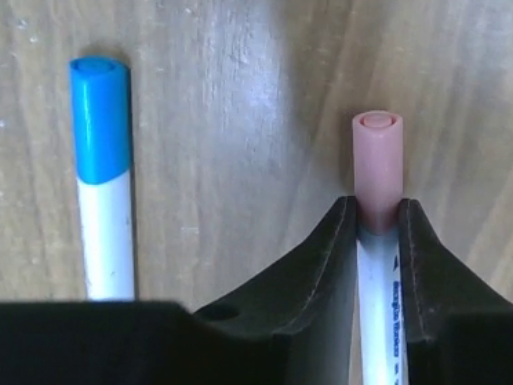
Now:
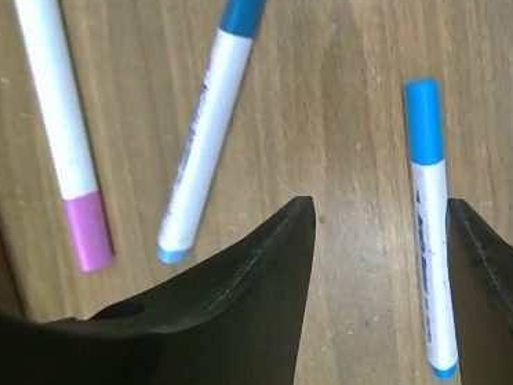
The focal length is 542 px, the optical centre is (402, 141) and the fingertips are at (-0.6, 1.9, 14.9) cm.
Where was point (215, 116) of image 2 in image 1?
out of view
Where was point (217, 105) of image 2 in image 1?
out of view
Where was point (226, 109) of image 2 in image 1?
out of view
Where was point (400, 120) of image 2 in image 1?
[68, 105]
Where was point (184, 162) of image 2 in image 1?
out of view
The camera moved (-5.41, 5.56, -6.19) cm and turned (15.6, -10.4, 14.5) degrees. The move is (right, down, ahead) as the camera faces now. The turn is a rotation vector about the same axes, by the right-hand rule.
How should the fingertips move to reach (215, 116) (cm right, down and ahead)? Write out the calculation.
Same point in image 1: out of view, so can't triangulate
Estimated depth ≈ 19.7 cm
Right of the camera = (x - centre x) × depth / focal length = (215 - 402) × 19.7 / 542 = -6.8 cm
Down from the camera = (y - centre y) × depth / focal length = (116 - 141) × 19.7 / 542 = -0.9 cm
Offset = (right, down, depth) - fingertips = (-6.8, -0.9, 19.7) - (-0.6, 1.9, 14.9) = (-6.2, -2.8, 4.8) cm
Between the fingers? no
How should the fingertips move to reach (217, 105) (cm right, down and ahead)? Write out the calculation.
Same point in image 1: out of view, so can't triangulate
Estimated depth ≈ 19.5 cm
Right of the camera = (x - centre x) × depth / focal length = (217 - 402) × 19.5 / 542 = -6.7 cm
Down from the camera = (y - centre y) × depth / focal length = (105 - 141) × 19.5 / 542 = -1.3 cm
Offset = (right, down, depth) - fingertips = (-6.7, -1.3, 19.5) - (-0.6, 1.9, 14.9) = (-6.1, -3.2, 4.6) cm
Between the fingers? no
